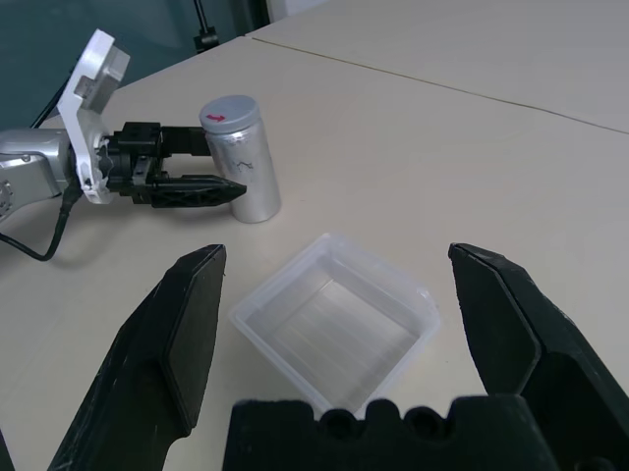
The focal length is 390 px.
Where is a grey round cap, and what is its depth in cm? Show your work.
Position in the image: (230, 113)
Opposite edges: (201, 121), (258, 106)
Size in the image = sqrt((258 - 201)^2 + (121 - 106)^2) = 59 px
True size ≈ 5.0 cm
Depth = focal length * true size / size in the image = 390 * 5.0 / 59 = 33.1 cm
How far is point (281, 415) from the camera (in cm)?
6.4
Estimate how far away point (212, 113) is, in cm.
33.6
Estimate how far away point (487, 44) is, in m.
0.623
